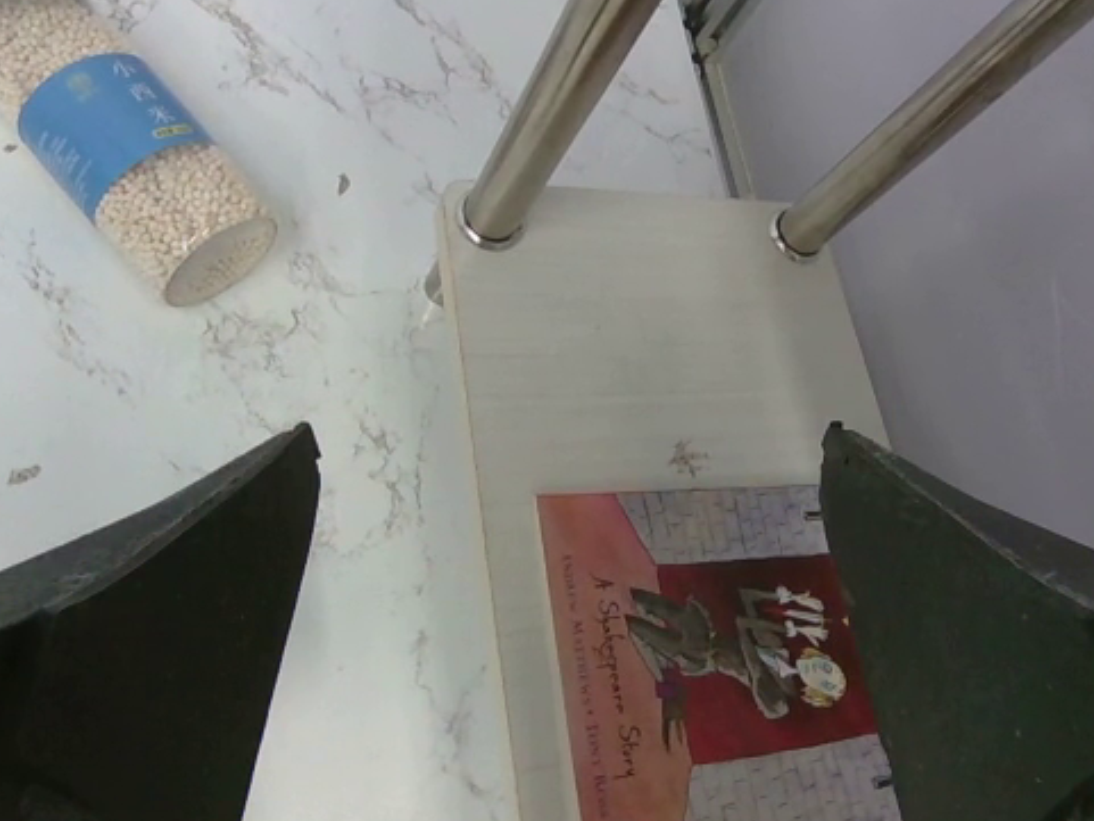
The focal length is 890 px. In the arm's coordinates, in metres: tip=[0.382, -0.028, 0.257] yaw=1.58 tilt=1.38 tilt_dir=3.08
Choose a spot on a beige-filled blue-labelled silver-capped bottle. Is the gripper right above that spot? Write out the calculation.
Beige-filled blue-labelled silver-capped bottle: at (89, 105)
Where the gripper would land: (355, 663)
Offset right in the image ≈ -0.133 m
Offset up in the image ≈ 0.190 m
Image right, in the arm's axes = (cos(yaw), sin(yaw)) = (cos(1.58), sin(1.58)) = (-0.009, 1.000)
Image up, in the arm's axes = (-sin(yaw), cos(yaw)) = (-1.000, -0.009)
Move = offset right * image right + offset up * image up = -0.133 * (-0.009, 1.000) + 0.190 * (-1.000, -0.009) = (-0.189, -0.135) m
New position = tip + move = (0.382, -0.028) + (-0.189, -0.135) = (0.193, -0.163) m
Distance to move = sqrt((-0.189)^2 + (-0.135)^2) = 0.232 m
Lined up (within 0.02 m)? 0.232 >= 0.02, so no
